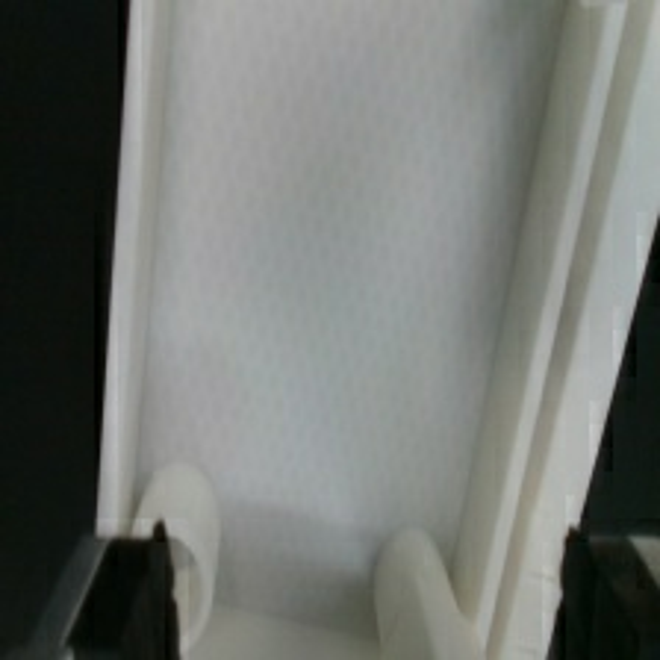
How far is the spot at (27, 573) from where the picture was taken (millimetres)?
195 mm
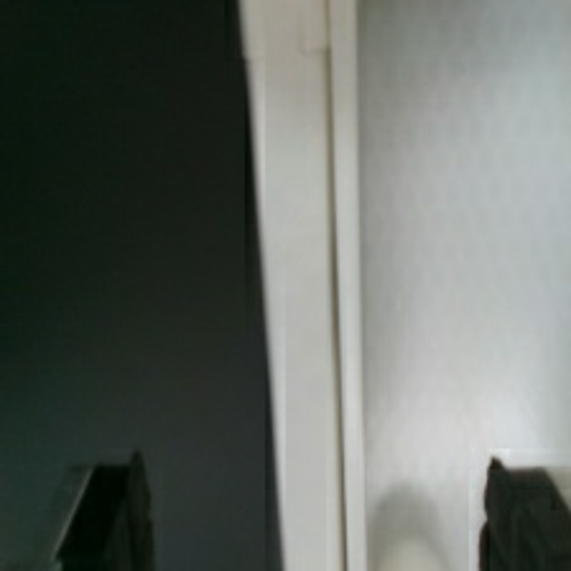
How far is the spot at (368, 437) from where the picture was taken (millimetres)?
175 mm
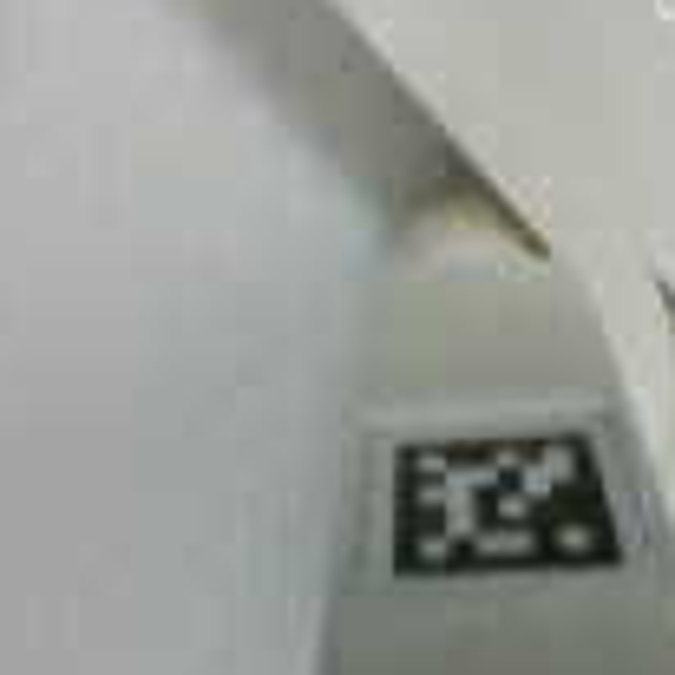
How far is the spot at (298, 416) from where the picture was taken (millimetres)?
179 mm
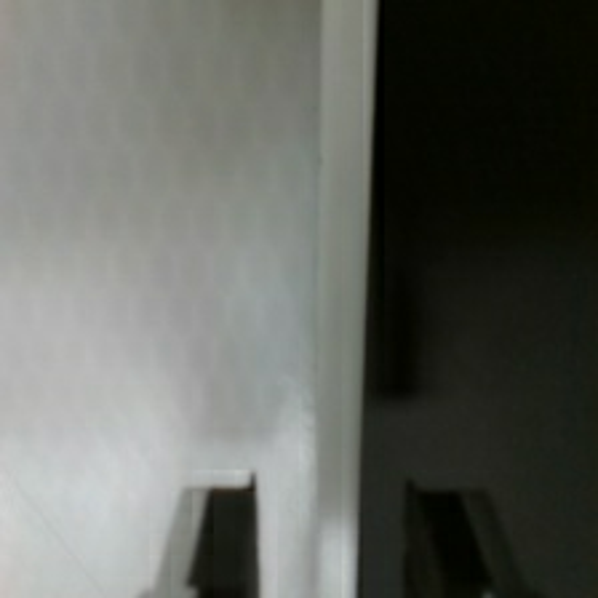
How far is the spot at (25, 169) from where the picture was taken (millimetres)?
91 mm
